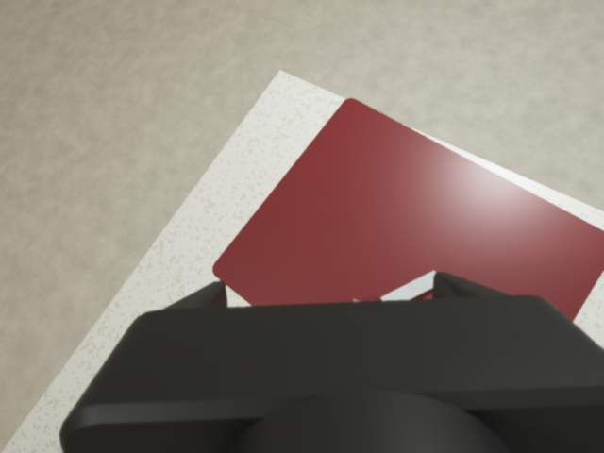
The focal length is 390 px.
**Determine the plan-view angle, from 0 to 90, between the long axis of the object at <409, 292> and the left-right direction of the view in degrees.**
26

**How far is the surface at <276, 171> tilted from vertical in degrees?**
90

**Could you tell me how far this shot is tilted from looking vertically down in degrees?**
20

